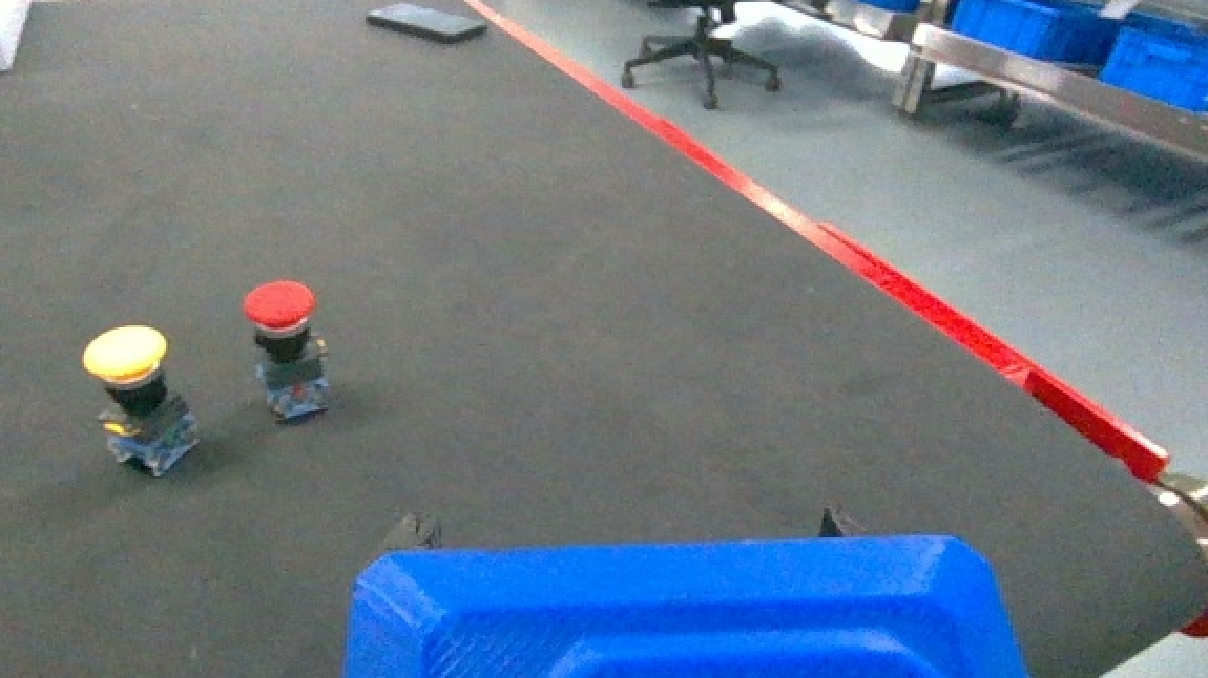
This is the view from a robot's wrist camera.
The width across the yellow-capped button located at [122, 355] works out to 4cm.
